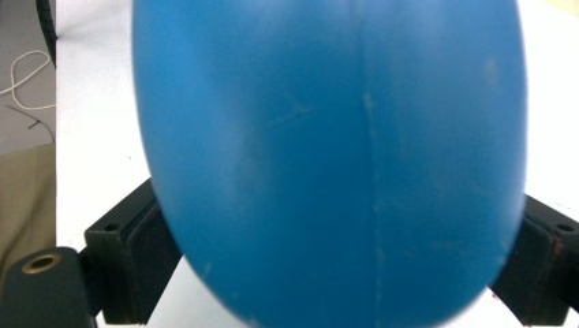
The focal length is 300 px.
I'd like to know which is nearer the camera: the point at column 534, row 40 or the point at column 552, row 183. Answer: the point at column 552, row 183
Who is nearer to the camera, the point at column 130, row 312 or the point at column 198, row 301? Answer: the point at column 130, row 312
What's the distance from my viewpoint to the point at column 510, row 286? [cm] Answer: 7.0 centimetres
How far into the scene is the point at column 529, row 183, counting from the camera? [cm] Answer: 20.0 centimetres
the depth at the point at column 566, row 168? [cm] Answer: 20.5 centimetres
